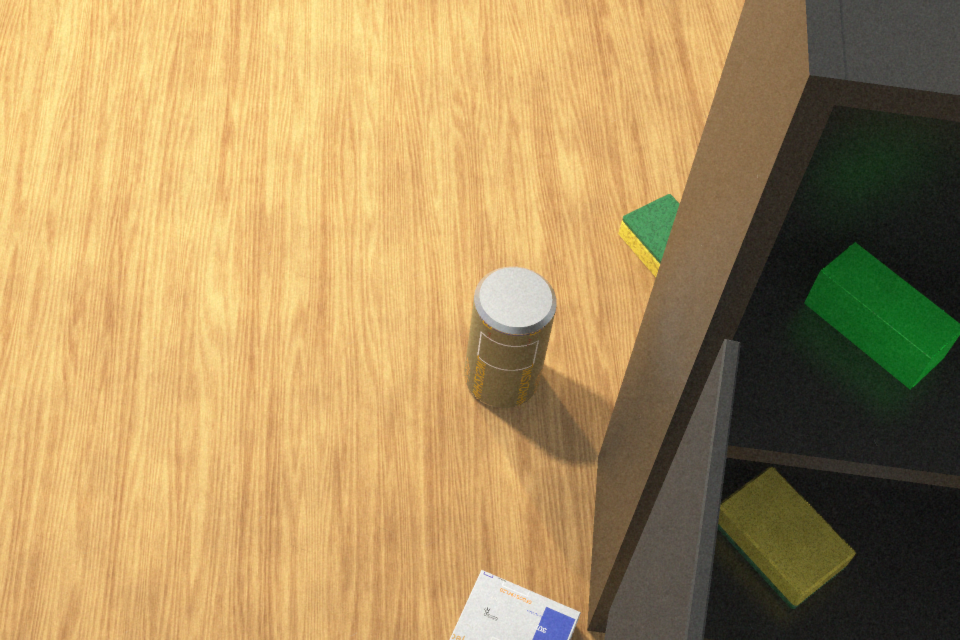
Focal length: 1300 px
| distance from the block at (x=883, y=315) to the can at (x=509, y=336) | 32.8 cm. |
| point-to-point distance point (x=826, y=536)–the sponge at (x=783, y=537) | 3.5 cm. |
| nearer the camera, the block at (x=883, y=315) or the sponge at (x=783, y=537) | The block. |
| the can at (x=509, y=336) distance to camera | 102.0 cm. |
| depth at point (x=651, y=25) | 139.7 cm. |
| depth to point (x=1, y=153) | 122.9 cm. |
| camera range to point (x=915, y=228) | 81.3 cm. |
